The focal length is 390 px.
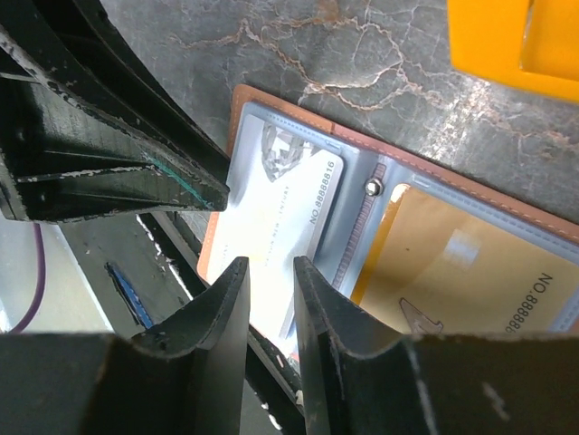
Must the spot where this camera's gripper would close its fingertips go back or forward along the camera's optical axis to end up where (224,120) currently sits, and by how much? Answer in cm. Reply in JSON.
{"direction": "forward", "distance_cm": 4.1}

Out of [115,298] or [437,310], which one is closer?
[437,310]

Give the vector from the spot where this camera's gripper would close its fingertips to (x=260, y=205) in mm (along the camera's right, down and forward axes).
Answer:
(-6, -23, 23)

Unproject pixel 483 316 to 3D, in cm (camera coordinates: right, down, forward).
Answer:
(5.9, 3.0, 12.1)

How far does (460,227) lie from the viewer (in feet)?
0.40

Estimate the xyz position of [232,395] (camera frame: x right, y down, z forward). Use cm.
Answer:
(-1.3, 4.2, 9.2)

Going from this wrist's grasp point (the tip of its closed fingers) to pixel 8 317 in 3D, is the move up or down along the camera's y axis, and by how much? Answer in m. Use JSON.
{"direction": "down", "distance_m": 0.144}

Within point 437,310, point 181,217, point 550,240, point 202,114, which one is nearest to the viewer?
point 550,240

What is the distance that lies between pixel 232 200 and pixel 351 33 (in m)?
0.09

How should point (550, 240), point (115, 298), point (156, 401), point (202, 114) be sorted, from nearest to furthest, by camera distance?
1. point (156, 401)
2. point (550, 240)
3. point (202, 114)
4. point (115, 298)

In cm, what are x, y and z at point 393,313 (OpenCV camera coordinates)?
(3.7, 3.4, 13.9)

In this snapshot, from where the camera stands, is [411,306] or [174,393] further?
[411,306]

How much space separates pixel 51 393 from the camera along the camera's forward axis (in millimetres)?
30

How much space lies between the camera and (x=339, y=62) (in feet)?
0.47

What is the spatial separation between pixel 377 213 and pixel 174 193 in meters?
0.08

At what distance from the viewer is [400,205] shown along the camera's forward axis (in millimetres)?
133

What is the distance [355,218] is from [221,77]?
0.319 feet

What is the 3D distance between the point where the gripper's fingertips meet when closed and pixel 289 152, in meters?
0.04

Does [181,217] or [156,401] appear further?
[181,217]

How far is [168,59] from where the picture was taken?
21.4 centimetres

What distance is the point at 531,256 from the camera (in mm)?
111

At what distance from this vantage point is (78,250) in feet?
1.11

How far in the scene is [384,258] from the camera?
140 millimetres

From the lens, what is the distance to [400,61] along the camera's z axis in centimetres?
12.8

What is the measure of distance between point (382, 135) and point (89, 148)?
108 mm

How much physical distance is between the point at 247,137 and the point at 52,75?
0.08m

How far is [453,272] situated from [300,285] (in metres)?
0.05
